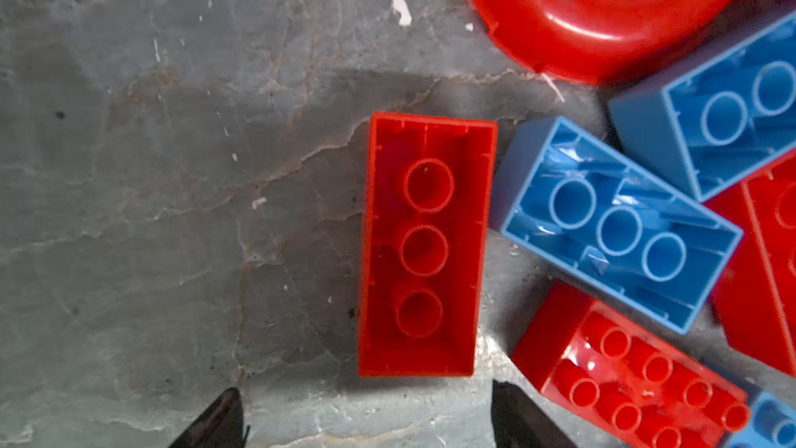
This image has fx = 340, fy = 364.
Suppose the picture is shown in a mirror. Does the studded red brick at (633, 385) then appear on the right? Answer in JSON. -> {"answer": "no"}
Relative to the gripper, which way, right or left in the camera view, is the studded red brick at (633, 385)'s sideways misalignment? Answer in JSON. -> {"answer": "right"}
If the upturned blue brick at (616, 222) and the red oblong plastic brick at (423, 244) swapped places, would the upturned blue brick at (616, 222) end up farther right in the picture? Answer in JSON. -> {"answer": "no"}
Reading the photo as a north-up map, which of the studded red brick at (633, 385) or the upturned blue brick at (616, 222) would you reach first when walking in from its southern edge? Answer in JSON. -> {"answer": "the studded red brick"}
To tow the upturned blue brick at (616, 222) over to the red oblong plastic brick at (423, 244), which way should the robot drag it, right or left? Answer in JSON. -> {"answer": "left"}
